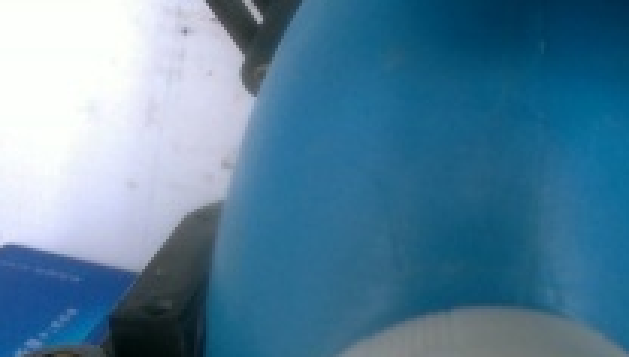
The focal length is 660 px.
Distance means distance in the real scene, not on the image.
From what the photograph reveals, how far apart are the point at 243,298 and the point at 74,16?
339mm

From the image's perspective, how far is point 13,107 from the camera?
390mm

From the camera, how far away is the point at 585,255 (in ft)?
0.199

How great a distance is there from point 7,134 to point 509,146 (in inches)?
15.17

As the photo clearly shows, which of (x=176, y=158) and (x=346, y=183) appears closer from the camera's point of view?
(x=346, y=183)

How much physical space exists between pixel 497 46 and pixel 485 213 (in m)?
0.017

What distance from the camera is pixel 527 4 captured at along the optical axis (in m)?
0.067

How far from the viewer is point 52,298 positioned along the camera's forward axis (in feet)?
1.170

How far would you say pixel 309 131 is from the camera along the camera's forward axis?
70 millimetres

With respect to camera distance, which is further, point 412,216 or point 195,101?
point 195,101

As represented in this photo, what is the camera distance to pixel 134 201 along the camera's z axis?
1.295 feet

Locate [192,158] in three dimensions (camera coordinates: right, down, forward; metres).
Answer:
(-0.069, -0.011, 0.383)

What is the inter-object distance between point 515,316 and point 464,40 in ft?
0.093

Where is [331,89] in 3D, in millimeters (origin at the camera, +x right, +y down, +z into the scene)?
(2, -9, 70)

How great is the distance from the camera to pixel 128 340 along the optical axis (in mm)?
76

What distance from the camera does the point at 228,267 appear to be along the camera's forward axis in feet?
0.247

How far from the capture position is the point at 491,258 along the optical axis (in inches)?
2.39

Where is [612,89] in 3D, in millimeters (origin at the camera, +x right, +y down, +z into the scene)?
(30, -9, 65)

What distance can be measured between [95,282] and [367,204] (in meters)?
0.348

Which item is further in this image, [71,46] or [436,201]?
[71,46]
